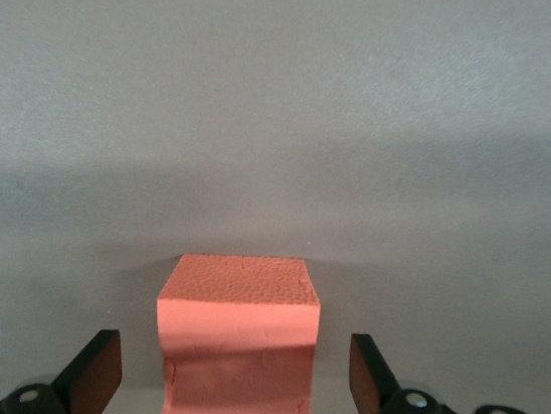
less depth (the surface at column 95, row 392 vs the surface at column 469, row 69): The surface at column 95, row 392.
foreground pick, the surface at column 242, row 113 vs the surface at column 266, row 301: The surface at column 266, row 301.
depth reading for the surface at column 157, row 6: 17 cm.
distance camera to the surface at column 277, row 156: 19 cm.
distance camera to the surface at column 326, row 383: 21 cm.
